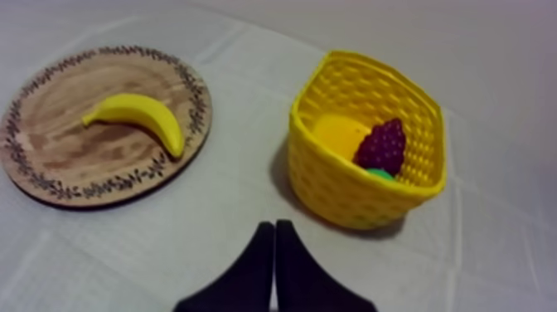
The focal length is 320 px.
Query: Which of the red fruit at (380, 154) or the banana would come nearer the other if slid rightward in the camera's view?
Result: the banana
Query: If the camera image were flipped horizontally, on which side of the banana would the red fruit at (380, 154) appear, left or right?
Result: left
